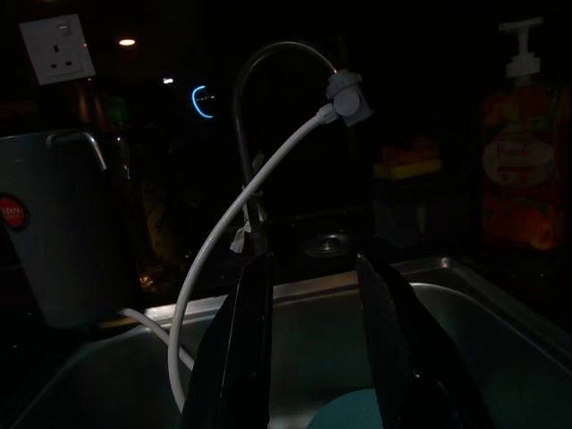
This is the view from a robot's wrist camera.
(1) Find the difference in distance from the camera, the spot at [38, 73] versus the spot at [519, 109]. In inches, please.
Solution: 3.5 in
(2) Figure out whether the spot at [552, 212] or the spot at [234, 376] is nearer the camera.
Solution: the spot at [234, 376]
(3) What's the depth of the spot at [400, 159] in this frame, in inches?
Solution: 20.0 in
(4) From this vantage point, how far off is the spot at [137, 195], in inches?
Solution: 19.2 in
